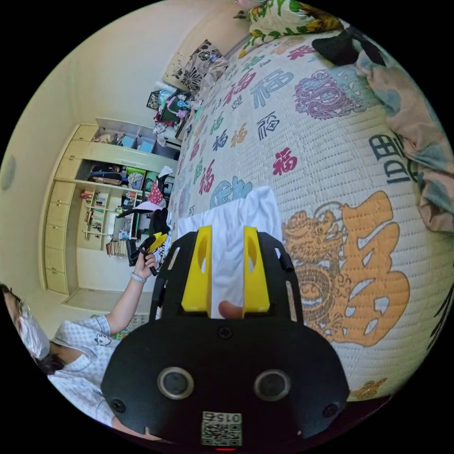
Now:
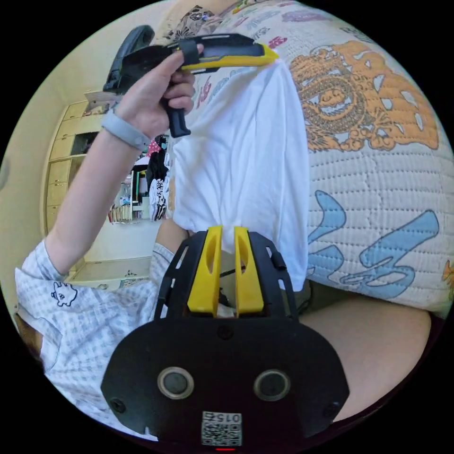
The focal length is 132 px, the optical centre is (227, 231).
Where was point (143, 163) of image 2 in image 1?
[144, 208]
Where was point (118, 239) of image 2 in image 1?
[114, 271]
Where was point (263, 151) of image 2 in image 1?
hidden
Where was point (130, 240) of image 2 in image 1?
[126, 274]
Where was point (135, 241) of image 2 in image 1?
[131, 276]
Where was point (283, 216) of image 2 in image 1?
hidden
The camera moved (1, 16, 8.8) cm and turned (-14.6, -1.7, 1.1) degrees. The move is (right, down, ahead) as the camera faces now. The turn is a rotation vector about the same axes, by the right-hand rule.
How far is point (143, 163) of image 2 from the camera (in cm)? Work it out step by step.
In image 1: (144, 208)
Lens distortion: too large to triangulate
Depth ≈ 114.3 cm
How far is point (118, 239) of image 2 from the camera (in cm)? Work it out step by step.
In image 1: (114, 271)
Lens distortion: too large to triangulate
Depth ≈ 226.4 cm
